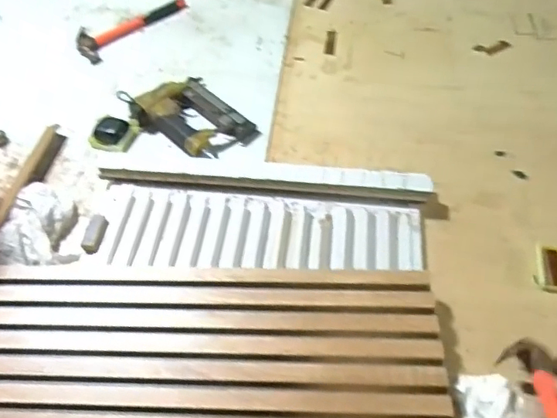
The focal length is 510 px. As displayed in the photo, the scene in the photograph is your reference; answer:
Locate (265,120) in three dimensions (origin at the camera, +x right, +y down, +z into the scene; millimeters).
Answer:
(-24, -158, 884)

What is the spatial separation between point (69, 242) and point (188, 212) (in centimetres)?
19.0

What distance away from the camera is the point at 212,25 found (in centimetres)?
104.7

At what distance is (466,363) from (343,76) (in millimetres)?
541

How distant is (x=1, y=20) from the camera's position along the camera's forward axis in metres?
1.07

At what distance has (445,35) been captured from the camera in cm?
101.1

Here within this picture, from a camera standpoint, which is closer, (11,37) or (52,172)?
(52,172)

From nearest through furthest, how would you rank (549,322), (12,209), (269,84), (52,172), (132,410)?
(132,410), (549,322), (12,209), (52,172), (269,84)

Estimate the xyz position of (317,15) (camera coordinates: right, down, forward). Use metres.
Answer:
(0.082, -0.410, 1.051)

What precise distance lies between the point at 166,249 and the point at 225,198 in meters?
0.12

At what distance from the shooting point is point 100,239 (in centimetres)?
74.0

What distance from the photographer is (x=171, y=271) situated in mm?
702

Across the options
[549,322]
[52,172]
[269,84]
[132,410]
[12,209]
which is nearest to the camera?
[132,410]

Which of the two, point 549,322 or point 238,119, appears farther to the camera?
point 238,119

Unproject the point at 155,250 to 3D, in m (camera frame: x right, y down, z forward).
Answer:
(-0.177, 0.058, 0.726)

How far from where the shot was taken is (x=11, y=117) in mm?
905

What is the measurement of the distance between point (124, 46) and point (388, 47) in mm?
533

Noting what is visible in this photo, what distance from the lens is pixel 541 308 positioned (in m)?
0.67

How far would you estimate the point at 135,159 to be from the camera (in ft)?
2.72

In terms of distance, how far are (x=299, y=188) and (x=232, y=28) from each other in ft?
1.50

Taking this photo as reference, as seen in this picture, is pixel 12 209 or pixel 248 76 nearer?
pixel 12 209

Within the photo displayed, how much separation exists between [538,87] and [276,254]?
0.58m

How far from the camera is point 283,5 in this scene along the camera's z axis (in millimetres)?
1079
